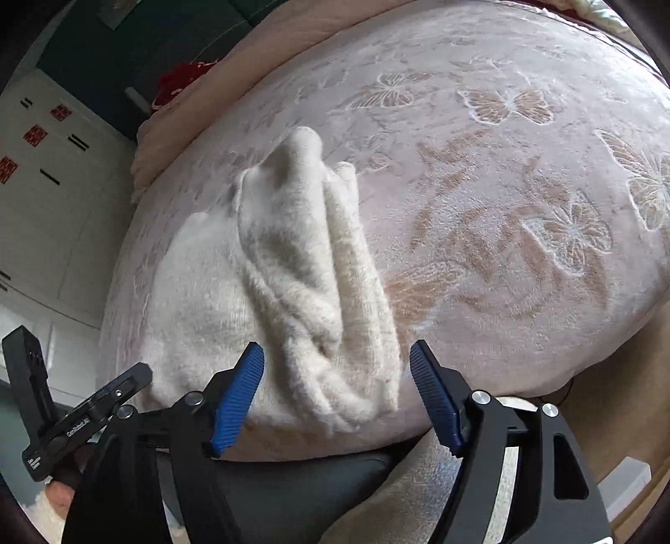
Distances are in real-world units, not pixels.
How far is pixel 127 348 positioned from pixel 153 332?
1.140ft

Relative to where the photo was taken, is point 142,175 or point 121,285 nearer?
point 121,285

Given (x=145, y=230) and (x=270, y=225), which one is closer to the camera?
(x=270, y=225)

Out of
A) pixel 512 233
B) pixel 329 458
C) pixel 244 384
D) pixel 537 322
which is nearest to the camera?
pixel 244 384

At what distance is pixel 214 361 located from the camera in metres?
0.153

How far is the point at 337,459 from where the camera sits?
0.181m

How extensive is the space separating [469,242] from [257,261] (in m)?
0.148

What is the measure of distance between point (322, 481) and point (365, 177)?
0.280 m

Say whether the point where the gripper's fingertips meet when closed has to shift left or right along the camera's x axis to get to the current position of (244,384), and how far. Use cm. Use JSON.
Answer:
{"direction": "left", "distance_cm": 3.5}

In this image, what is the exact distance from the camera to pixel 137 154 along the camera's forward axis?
2.920 ft

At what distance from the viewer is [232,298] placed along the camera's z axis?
0.166 metres

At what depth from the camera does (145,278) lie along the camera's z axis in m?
0.463

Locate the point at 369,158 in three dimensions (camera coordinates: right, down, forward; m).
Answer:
(0.035, -0.131, 0.249)

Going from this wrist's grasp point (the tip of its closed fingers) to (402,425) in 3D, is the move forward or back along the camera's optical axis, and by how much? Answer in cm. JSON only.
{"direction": "forward", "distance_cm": 2.4}

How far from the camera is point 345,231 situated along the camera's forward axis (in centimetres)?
16.7

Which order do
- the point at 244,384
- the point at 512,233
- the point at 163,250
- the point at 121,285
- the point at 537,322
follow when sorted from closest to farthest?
1. the point at 244,384
2. the point at 537,322
3. the point at 512,233
4. the point at 163,250
5. the point at 121,285

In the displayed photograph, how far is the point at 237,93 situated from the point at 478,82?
0.913 m

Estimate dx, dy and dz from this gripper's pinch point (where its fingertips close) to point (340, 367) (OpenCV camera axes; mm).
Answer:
(1, 10, 13)

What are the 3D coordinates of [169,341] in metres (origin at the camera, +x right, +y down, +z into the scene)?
(-0.136, 0.047, 0.179)

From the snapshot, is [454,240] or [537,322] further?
[454,240]

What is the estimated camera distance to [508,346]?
13.0 centimetres

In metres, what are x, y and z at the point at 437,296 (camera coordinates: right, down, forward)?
(0.068, 0.008, 0.165)

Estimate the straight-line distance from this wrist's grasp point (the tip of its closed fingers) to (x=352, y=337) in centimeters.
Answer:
2.1

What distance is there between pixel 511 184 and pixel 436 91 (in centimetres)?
18.9

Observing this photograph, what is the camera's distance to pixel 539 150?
0.153 m

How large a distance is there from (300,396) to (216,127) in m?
0.891

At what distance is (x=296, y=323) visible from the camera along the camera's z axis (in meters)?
0.137
